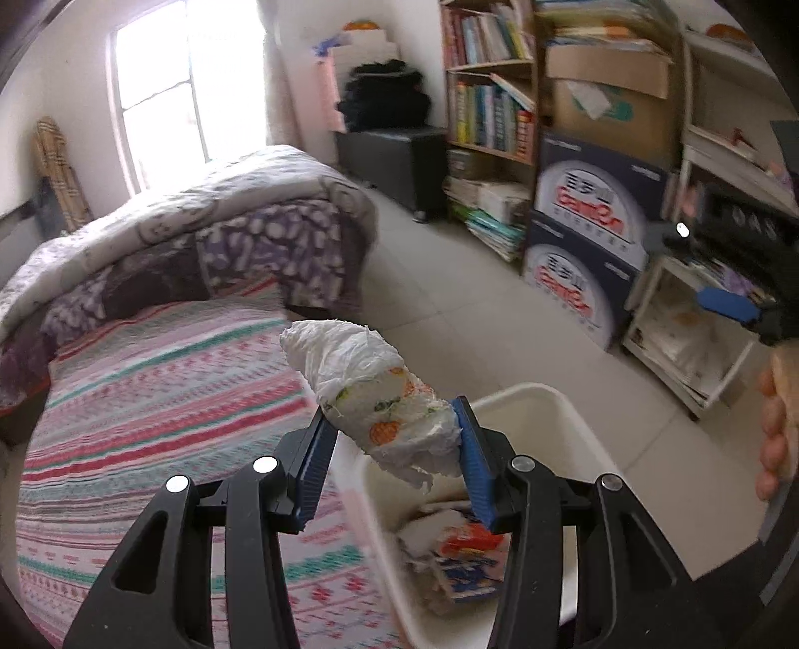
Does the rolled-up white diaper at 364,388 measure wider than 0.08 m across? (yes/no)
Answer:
No.
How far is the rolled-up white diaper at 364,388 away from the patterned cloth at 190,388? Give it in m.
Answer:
Approx. 0.337 m.
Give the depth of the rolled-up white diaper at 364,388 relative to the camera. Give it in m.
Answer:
Approx. 0.100 m.
